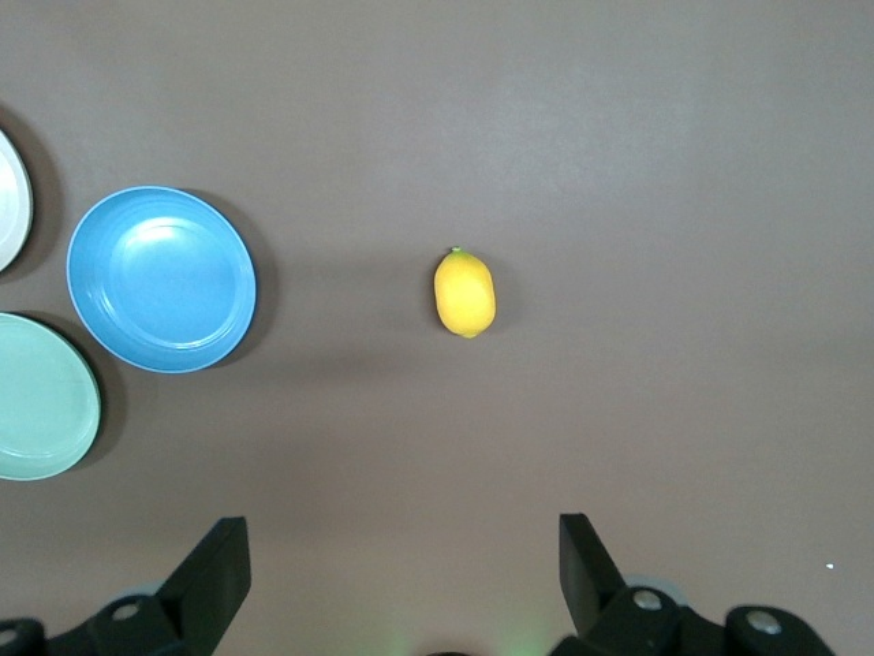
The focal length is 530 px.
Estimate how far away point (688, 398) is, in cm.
60.9
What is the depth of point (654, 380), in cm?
60.4
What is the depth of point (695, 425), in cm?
61.6
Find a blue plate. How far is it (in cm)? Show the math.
Location: (159, 265)
Endpoints: (91, 209), (231, 349)
Apparent size = sqrt((231 - 91)**2 + (349 - 209)**2) = 198 px
Real size ~ 20.1 cm
Depth = focal length * real size / apparent size = 530 * 20.1 / 198 = 53.8 cm
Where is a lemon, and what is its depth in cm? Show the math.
Location: (462, 279)
Endpoints: (456, 246), (471, 337)
Apparent size = sqrt((471 - 456)**2 + (337 - 246)**2) = 92 px
Real size ~ 9.6 cm
Depth = focal length * real size / apparent size = 530 * 9.6 / 92 = 55.3 cm
